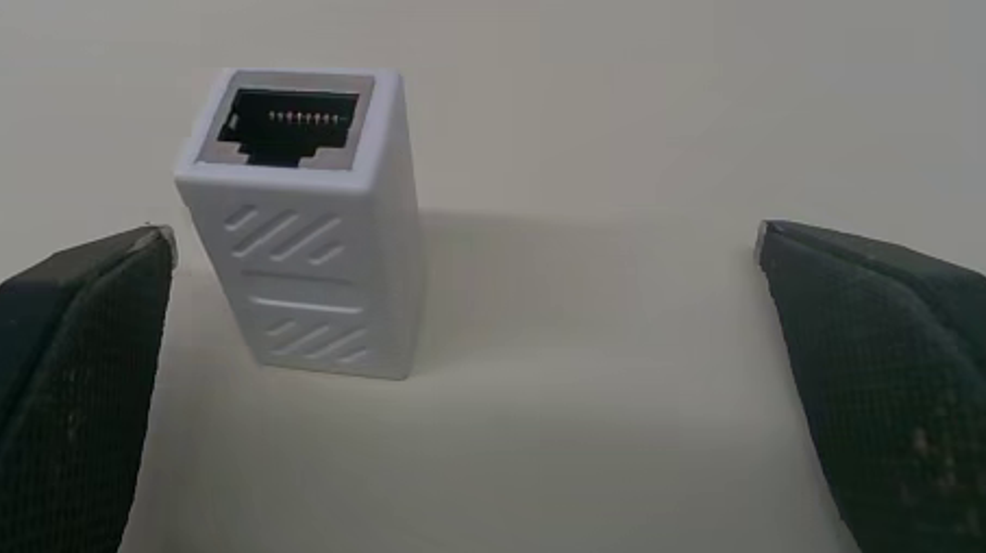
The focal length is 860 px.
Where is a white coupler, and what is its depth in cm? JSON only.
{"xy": [301, 220], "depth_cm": 9.1}
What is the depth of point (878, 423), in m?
0.074
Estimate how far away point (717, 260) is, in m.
0.116
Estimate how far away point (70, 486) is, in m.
0.068
